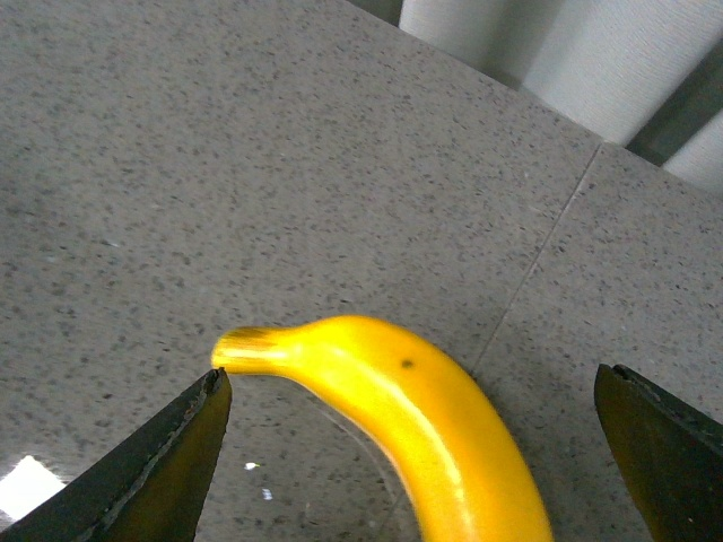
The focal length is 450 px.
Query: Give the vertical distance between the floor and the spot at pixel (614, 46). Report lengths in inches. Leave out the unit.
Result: 1.4
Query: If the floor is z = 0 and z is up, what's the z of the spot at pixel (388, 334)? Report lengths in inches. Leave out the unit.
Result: 1.3
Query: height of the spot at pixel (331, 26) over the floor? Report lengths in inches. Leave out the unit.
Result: 0.0
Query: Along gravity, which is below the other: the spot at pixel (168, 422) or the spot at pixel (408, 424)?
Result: spot at pixel (408, 424)
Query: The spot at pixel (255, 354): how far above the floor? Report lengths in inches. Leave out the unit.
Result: 0.7
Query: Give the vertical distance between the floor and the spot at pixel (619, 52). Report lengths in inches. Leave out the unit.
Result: 1.4
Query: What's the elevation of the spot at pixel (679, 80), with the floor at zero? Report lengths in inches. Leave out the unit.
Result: 1.4
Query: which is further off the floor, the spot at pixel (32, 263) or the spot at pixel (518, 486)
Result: spot at pixel (518, 486)
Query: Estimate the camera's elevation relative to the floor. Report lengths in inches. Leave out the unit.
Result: 6.9
